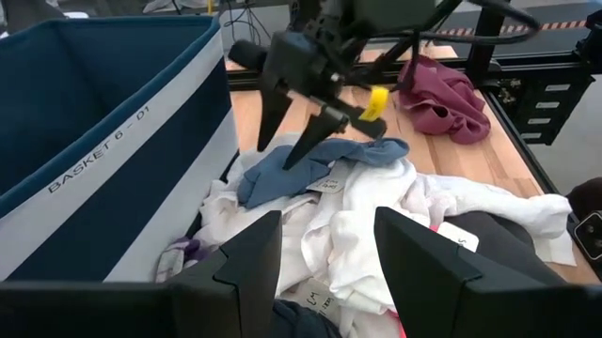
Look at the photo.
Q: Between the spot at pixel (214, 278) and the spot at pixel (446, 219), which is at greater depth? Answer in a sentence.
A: Measured from the camera, the farther of the spot at pixel (214, 278) and the spot at pixel (446, 219) is the spot at pixel (446, 219).
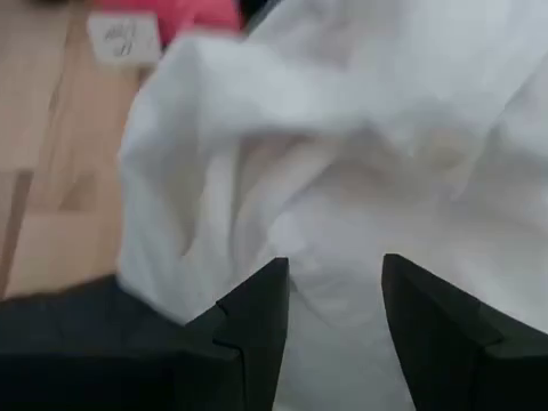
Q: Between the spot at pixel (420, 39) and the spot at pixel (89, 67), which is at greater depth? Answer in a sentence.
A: Measured from the camera, the farther of the spot at pixel (420, 39) and the spot at pixel (89, 67) is the spot at pixel (89, 67).
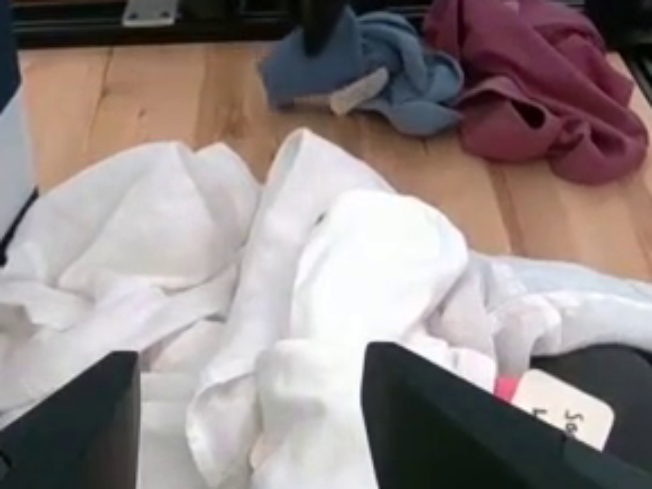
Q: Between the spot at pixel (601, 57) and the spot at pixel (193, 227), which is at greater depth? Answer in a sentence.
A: Measured from the camera, the farther of the spot at pixel (601, 57) and the spot at pixel (193, 227) is the spot at pixel (601, 57).
